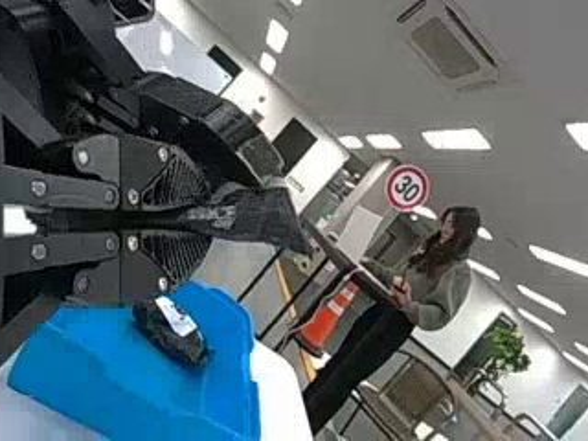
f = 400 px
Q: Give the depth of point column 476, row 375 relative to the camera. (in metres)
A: 6.07 m.
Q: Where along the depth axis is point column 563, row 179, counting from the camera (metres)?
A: 3.22 m.
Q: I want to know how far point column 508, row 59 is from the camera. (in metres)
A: 2.67 m.
